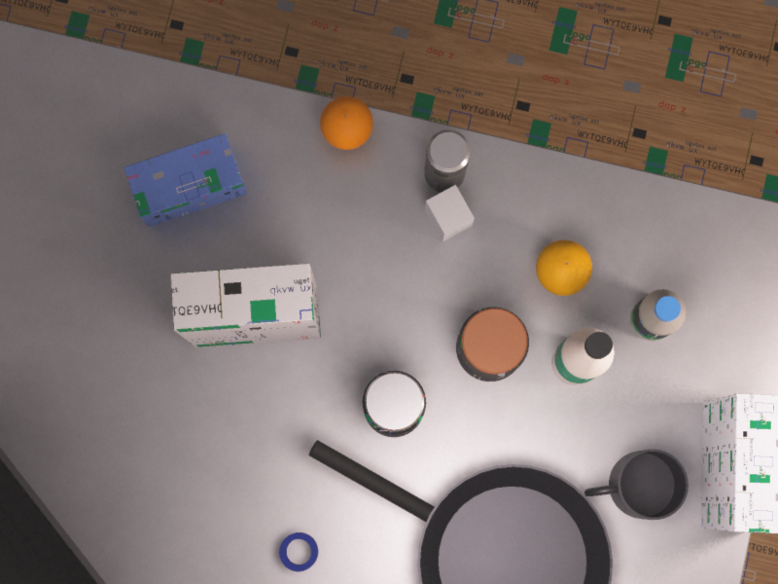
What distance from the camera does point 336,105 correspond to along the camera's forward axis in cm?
194.5

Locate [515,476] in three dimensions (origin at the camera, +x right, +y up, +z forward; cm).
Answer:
(15.9, -23.0, 191.6)

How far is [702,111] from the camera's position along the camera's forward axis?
2830 millimetres

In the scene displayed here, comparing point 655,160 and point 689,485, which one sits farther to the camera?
point 655,160

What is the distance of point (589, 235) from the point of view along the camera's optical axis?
6.505 feet

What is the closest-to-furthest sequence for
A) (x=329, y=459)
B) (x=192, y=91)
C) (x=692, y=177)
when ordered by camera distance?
(x=329, y=459)
(x=192, y=91)
(x=692, y=177)

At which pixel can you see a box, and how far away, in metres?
(185, 180), 1.918 metres

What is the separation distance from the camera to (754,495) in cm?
175.2

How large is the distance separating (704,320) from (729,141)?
0.94 metres

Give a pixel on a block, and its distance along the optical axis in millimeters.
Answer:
[448,213], 1924 millimeters

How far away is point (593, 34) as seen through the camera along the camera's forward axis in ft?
9.35

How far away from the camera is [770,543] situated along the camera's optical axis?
107.36 inches

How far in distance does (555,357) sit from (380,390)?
0.764 ft

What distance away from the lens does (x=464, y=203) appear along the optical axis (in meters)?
1.93

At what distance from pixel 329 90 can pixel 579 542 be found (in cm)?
119.1

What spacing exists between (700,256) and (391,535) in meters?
0.54

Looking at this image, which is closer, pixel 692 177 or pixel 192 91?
pixel 192 91

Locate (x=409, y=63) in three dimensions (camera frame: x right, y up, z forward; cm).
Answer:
(3.9, 42.3, 284.1)

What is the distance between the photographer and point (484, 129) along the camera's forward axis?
2.83m
